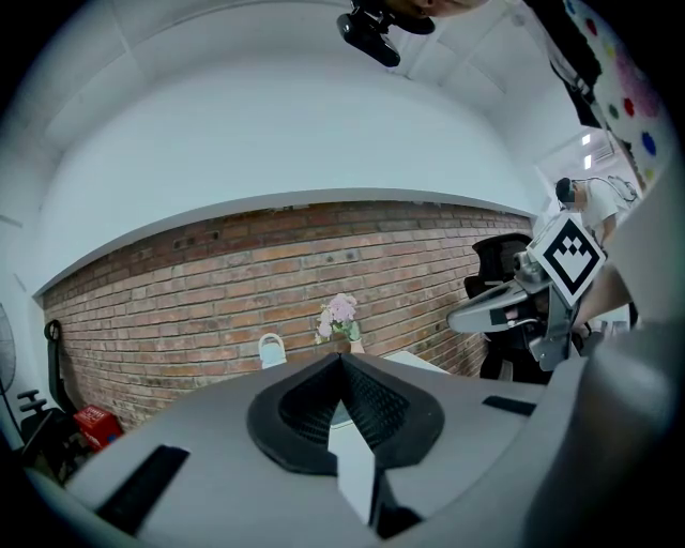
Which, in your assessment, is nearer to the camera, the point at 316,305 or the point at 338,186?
the point at 338,186

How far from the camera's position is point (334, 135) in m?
0.553

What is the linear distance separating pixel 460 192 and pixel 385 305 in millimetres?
733

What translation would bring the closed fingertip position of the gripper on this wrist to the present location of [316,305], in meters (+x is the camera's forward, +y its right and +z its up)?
(0.495, -0.099, -0.070)

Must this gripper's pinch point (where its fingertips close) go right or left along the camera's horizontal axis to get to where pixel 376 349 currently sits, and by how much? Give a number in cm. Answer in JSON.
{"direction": "right", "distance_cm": 14.4}

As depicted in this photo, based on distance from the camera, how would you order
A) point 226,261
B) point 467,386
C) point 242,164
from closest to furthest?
point 467,386 → point 242,164 → point 226,261

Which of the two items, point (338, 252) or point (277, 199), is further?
point (338, 252)

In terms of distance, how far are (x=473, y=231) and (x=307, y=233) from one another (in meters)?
1.053

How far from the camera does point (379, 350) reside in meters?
0.638

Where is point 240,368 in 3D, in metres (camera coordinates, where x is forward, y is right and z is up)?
(0.507, -0.382, -0.365)

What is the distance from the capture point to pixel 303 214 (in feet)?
2.086

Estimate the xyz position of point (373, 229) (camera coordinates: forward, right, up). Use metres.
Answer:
(0.699, 0.146, 0.196)

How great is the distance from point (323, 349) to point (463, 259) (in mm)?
910

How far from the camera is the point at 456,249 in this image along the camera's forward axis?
2.660ft

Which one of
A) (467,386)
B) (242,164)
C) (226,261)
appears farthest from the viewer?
(226,261)

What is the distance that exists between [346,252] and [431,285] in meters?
0.461

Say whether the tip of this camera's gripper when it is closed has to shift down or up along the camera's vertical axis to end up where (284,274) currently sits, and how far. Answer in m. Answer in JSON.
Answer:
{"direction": "up", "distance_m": 0.049}

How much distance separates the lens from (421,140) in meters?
0.674

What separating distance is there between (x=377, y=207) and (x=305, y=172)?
366 mm

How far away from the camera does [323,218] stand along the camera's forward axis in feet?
2.145

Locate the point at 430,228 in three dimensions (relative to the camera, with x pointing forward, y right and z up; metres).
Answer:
(0.782, 0.484, 0.241)

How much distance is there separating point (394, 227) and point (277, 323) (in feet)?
2.151

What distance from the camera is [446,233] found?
80.7 centimetres

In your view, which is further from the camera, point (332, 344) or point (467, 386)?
point (332, 344)

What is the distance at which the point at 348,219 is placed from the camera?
2.224 feet

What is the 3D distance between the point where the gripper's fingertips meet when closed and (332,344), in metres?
0.539

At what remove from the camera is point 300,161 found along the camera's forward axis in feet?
1.669
